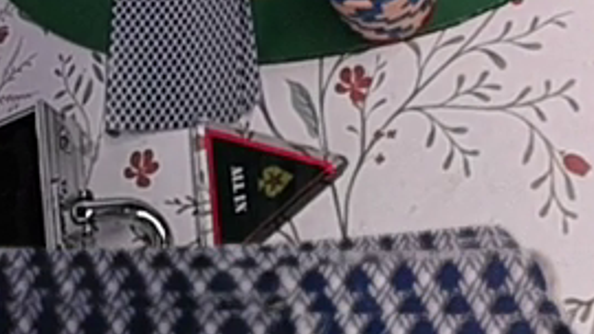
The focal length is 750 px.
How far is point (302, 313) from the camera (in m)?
0.058
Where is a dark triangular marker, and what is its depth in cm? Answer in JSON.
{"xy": [265, 181], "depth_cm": 28.8}
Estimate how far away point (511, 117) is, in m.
0.259
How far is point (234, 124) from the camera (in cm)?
30.4
